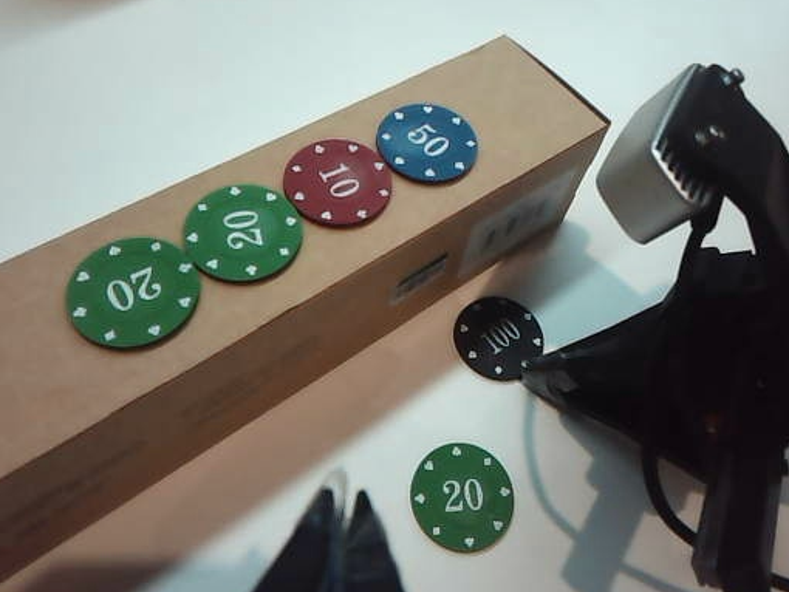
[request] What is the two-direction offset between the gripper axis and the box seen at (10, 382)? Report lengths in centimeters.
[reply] Left: 10.4 cm and down: 5.3 cm
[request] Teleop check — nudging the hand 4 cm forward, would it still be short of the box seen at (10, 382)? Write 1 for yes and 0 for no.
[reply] 1
